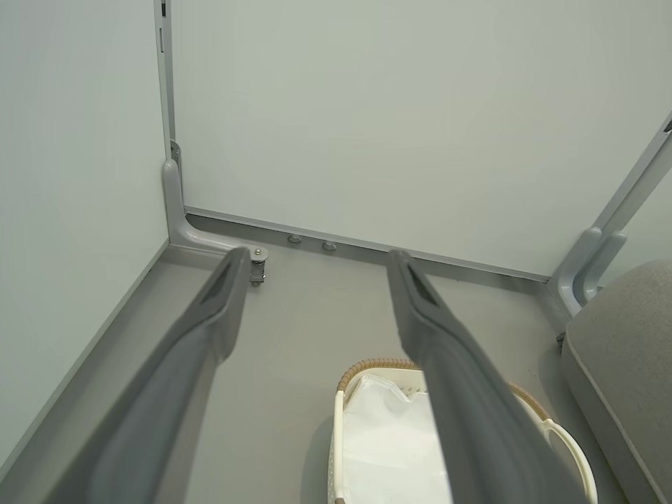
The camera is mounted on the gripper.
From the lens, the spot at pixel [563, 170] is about 727 millimetres away.
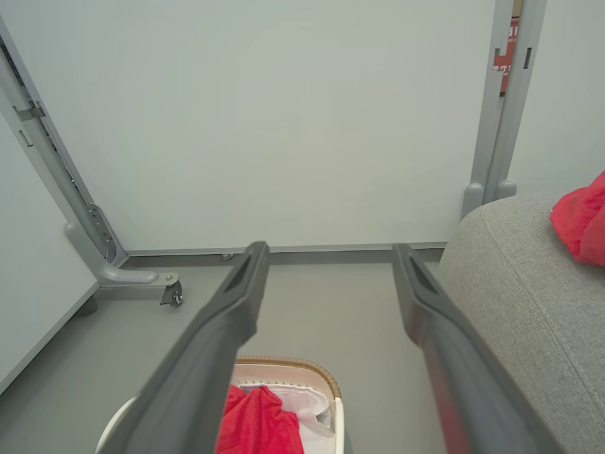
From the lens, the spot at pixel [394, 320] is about 668 millimetres away.
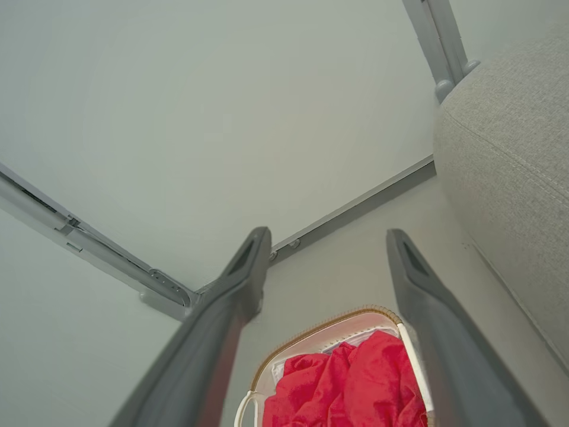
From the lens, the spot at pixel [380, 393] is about 366 millimetres away.
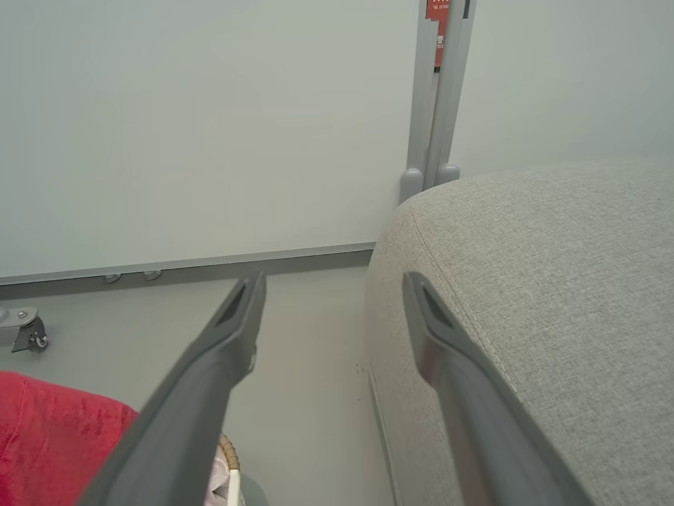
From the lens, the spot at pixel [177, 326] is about 656 millimetres away.
